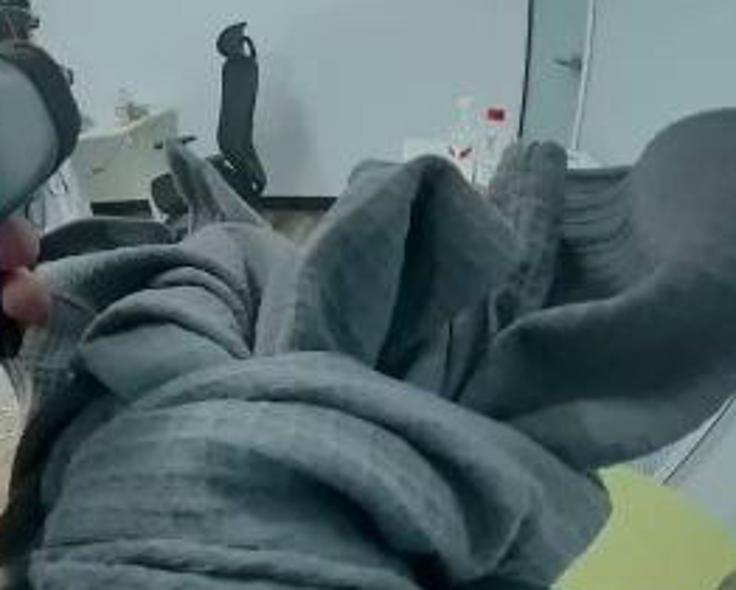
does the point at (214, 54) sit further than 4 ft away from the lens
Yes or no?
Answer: yes
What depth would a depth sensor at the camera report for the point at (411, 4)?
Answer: The depth is 6.9 ft.
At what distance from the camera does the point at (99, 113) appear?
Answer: About 7.7 ft from the camera.
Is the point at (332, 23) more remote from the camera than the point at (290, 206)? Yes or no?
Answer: no
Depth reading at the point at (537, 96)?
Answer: The point at (537, 96) sits about 6.6 ft away.
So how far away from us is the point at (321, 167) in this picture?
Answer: Roughly 8.6 ft.
